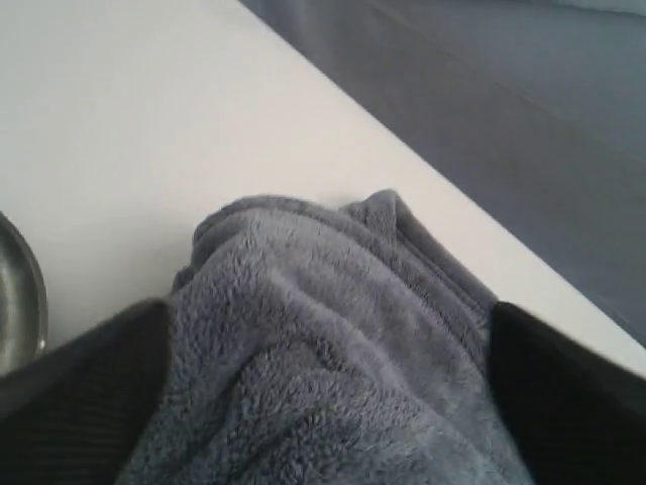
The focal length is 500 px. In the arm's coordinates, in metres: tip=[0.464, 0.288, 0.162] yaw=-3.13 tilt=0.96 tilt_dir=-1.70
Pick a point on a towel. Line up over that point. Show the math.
Towel: at (330, 330)
Spot straight below the gripper: (288, 418)
Offset right in the picture ≈ 0.016 m
Offset up in the picture ≈ 0.036 m
Picture right, in the arm's axes = (cos(yaw), sin(yaw)) = (cos(-3.13), sin(-3.13)) = (-1.000, -0.012)
Picture up, in the arm's axes = (-sin(yaw), cos(yaw)) = (0.012, -1.000)
Move = offset right × picture right + offset up × picture up = 0.016 × (-1.000, -0.012) + 0.036 × (0.012, -1.000) = (-0.016, -0.036) m
New position = tip + move = (0.464, 0.288) + (-0.016, -0.036) = (0.448, 0.252) m
Distance to move = √((-0.016)² + (-0.036)²) = 0.039 m
Lined up to begin with (within 0.02 m)? 0.039 ≥ 0.02, so no
